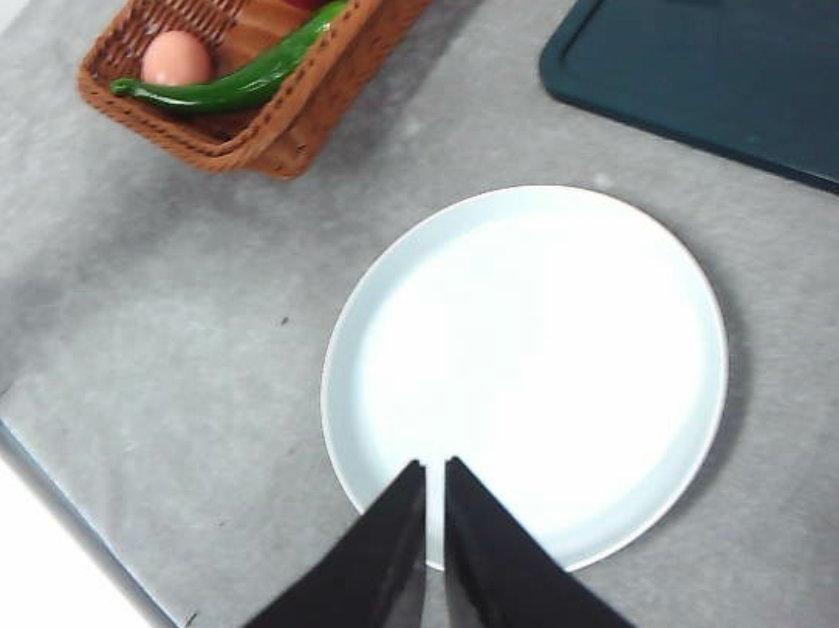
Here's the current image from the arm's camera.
| estimated depth of the green chilli at 242,82 | 43.2 cm. |
| the egg at 175,58 aperture needed | 4.2 cm. |
| the egg at 175,58 depth from viewpoint | 45.3 cm. |
